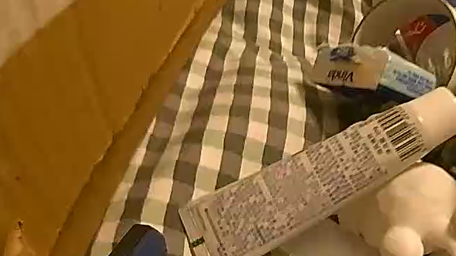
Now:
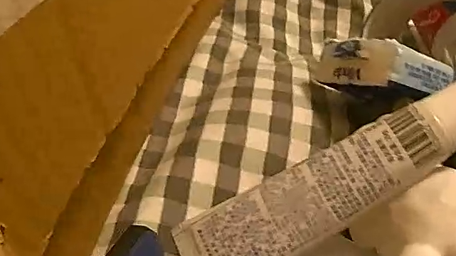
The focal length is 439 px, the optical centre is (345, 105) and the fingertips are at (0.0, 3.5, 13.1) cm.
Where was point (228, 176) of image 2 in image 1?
[231, 162]
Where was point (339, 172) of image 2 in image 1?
[334, 161]
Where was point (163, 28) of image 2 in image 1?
[169, 33]
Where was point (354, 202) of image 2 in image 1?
[347, 187]
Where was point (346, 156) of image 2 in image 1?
[340, 147]
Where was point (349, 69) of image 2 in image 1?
[343, 72]
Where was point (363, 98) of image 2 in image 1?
[354, 99]
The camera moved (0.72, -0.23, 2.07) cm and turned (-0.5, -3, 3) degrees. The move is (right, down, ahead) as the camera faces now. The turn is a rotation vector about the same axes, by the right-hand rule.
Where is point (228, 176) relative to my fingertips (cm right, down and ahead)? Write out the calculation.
Match in image 1: (231, 162)
Lens distortion: small
Without the rotation = (231, 162) rotated by (0.5, 3, -3) degrees = (258, 163)
Parallax in x = 258 - 228 = 30 px
Pixels from centre = 258 - 345 = -87 px
Depth = (focal length * move right - pixels from centre * move ahead) / parallax = (439 * 0.72 - (-87) * 2.07) / 30 = (316.08 - (-180.09)) / 30 = 496.17 / 30 = 16.5 cm
Right of the camera: about -4.5 cm
Down from the camera: about 2.8 cm
From the fingertips = (right, down, depth) - fingertips = (-4.5, 2.8, 16.5) - (0.0, 3.5, 13.1) = (-4.5, -0.7, 3.4) cm
Would closing now pinch that exact spot? no
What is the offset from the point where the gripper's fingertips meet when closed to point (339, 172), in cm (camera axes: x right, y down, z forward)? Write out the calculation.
Match in image 1: (334, 161)
Lens distortion: small
Without the rotation = (334, 161) rotated by (0.5, 3, -3) degrees = (360, 157)
Parallax in x = 360 - 339 = 21 px
Pixels from centre = 360 - 345 = 15 px
Depth = (focal length * move right - pixels from centre * move ahead) / parallax = (439 * 0.72 - 15 * 2.07) / 21 = (316.08 - 31.05) / 21 = 285.03 / 21 = 13.6 cm
Right of the camera = (x - centre x) * depth / focal length = (339 - 345) * 13.6 / 439 = -0.2 cm
Down from the camera = (y - centre y) * depth / focal length = (172 - 105) * 13.6 / 439 = 2.1 cm
From the fingertips = (right, down, depth) - fingertips = (-0.2, 2.1, 13.6) - (0.0, 3.5, 13.1) = (-0.2, -1.4, 0.5) cm
Would closing now pinch that exact spot? maybe
